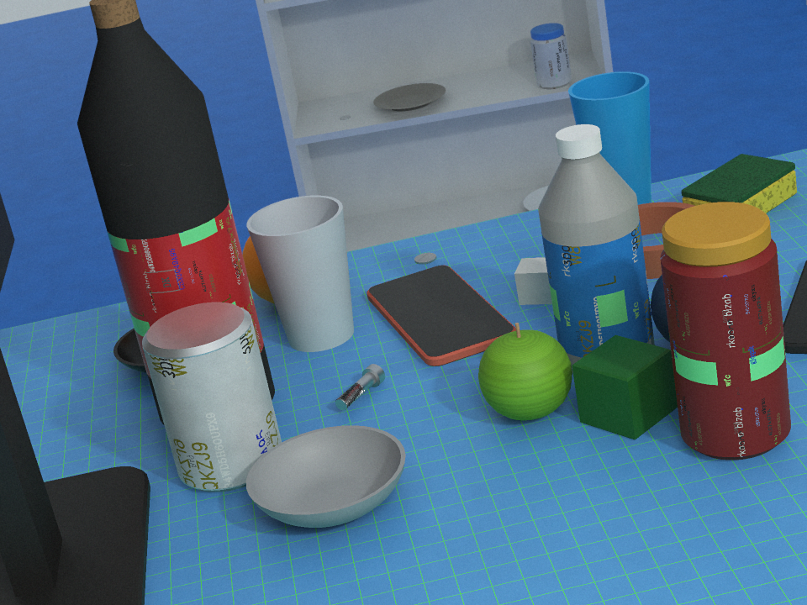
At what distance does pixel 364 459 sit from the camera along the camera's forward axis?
105.1cm

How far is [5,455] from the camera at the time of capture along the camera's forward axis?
3.070 feet

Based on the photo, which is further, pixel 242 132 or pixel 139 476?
pixel 242 132

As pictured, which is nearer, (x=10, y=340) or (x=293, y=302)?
(x=293, y=302)

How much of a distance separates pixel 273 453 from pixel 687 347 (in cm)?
28.1

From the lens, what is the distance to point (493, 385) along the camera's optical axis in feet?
3.461

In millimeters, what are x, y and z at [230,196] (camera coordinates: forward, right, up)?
(3631, -396, 244)

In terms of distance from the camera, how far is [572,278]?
1.086 m

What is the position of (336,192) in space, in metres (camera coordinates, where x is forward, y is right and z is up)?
(3.327, -0.140, 0.230)

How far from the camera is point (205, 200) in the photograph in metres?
1.082

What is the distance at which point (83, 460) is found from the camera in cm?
113.7

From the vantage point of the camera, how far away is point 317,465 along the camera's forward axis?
1056 millimetres

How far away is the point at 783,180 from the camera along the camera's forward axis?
1314 mm

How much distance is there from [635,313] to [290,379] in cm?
26.8

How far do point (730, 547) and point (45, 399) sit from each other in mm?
572

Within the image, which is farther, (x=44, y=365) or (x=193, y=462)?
(x=44, y=365)

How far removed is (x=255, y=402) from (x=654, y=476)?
0.265 metres
